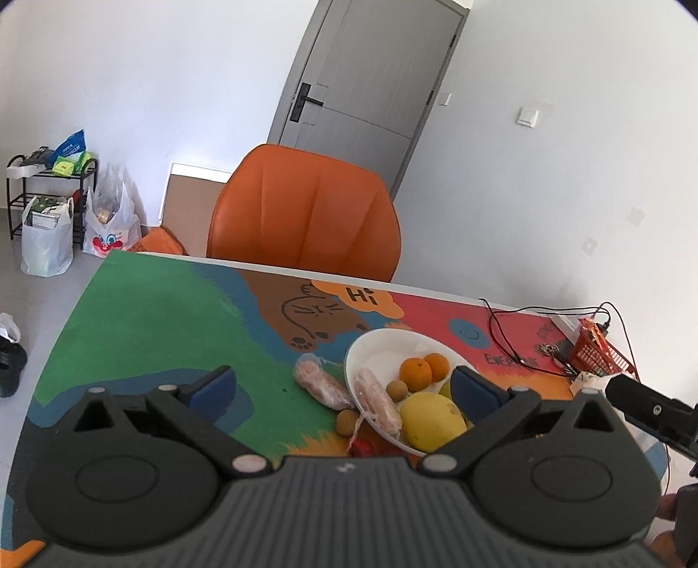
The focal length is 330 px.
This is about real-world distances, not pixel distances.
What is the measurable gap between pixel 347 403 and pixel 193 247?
1.636 m

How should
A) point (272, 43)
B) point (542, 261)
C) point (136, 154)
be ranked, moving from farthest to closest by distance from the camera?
point (136, 154) → point (272, 43) → point (542, 261)

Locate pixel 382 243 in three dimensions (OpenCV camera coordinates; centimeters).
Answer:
(9.4, -12.2, 80.9)

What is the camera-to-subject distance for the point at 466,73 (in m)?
1.434

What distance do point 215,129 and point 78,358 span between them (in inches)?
64.80

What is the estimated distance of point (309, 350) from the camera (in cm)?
40.0

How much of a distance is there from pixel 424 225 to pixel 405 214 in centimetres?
22.2

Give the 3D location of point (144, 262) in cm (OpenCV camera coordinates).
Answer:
(-30.4, -4.4, 42.4)

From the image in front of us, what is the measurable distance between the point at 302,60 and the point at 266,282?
5.053 ft

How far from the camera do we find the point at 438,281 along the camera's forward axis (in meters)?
1.546

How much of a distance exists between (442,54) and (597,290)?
1.667 meters

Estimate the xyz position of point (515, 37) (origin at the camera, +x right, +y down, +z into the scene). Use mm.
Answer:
(853, -1268, 1070)

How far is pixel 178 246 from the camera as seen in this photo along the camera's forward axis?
156.4 centimetres

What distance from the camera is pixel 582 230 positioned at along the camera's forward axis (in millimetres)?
852

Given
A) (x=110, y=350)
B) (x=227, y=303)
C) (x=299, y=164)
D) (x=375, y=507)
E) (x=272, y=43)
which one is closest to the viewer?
(x=375, y=507)

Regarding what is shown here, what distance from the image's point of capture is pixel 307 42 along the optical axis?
136.1 centimetres

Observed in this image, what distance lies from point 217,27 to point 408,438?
1.898m

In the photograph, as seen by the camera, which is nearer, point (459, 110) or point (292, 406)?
point (292, 406)

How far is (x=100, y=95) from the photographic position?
1.148 metres

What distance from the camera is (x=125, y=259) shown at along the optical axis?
411 millimetres

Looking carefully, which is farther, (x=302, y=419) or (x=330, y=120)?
(x=330, y=120)

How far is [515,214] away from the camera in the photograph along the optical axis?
113.6 centimetres

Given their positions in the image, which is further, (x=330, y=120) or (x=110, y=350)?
(x=330, y=120)
